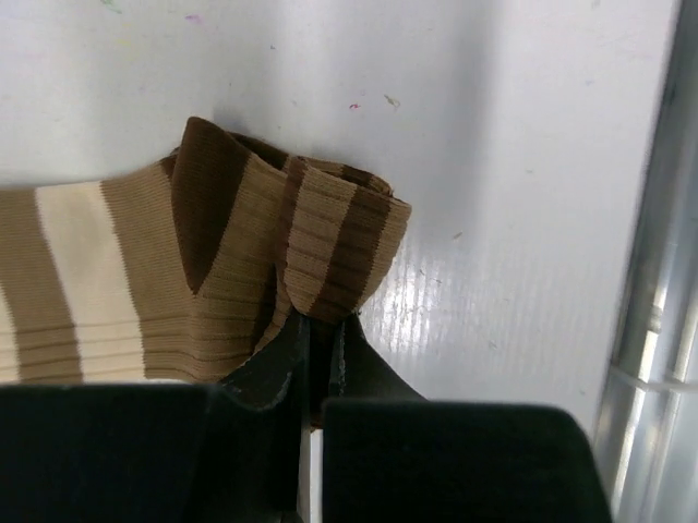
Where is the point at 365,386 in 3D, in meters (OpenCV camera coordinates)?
(0.003, 0.023, 0.080)

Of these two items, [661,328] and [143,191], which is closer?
[143,191]

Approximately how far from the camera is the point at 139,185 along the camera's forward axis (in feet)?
0.499

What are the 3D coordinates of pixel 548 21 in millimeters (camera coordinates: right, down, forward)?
(77, -94, 163)

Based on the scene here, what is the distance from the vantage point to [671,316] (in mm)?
186

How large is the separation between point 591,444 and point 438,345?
0.089 m

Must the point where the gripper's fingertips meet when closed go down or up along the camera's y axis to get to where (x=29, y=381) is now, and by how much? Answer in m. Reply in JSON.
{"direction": "down", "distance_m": 0.027}

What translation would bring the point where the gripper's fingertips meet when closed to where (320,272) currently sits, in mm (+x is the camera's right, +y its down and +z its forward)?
(-2, -15, -24)

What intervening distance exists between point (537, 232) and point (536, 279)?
2.0cm

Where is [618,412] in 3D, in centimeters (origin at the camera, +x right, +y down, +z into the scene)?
(12.3, 6.7, 19.1)

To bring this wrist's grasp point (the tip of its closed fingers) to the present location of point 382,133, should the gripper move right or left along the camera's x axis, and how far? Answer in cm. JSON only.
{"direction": "right", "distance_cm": 1.9}

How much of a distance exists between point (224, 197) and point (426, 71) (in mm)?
90

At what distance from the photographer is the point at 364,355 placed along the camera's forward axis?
9.7cm

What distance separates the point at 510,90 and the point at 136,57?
0.140 metres

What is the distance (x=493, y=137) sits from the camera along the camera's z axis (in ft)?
0.550

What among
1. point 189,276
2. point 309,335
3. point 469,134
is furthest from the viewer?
point 469,134

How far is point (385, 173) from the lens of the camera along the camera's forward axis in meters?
0.166

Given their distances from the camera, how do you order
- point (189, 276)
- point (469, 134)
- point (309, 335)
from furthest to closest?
point (469, 134) > point (189, 276) > point (309, 335)

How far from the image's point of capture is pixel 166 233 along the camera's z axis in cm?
15.2

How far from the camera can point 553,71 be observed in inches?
6.54

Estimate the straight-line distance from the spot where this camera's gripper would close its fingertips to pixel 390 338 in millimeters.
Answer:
38

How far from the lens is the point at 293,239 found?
0.127 metres

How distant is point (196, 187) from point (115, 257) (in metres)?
0.044

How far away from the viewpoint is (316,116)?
16.0 centimetres

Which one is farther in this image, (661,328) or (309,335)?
(661,328)

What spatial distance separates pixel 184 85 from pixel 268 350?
10.8cm

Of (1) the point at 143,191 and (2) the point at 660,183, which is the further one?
(2) the point at 660,183
